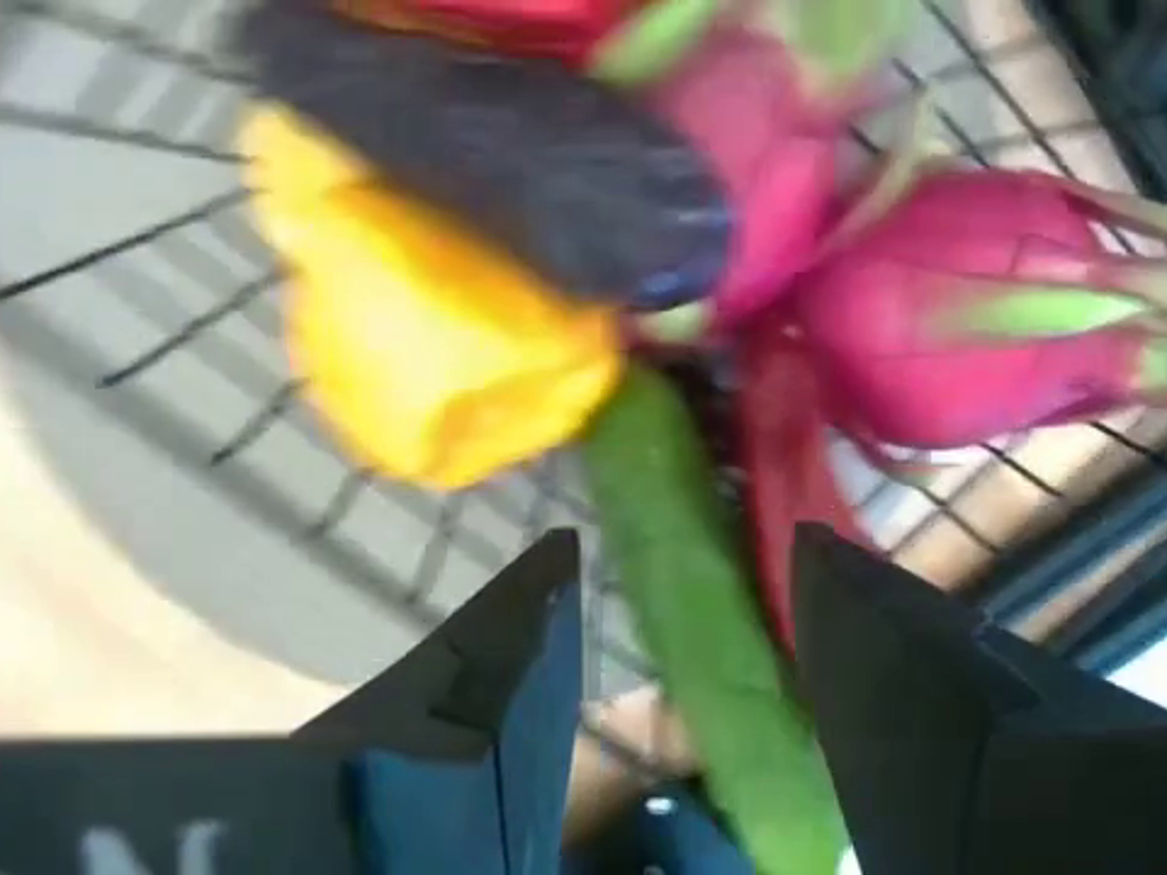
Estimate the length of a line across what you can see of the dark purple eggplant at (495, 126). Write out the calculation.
Physical span ≈ 3.7 cm
Opposite edges: (443, 208), (539, 59)
Span in pixels = √((539 − 443)² + (208 − 59)²) = 177 px
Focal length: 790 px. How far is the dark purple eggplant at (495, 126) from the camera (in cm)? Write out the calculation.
Distance = focal length × physical span ÷ span in pixels = 790 × 3.7 ÷ 177 = 16.5 cm
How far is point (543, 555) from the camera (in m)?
0.093
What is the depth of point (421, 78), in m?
0.172
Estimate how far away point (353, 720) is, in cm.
5.8
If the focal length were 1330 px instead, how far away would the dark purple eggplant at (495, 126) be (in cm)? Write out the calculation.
Distance = focal length × physical span ÷ span in pixels = 1330 × 3.7 ÷ 177 = 27.8 cm
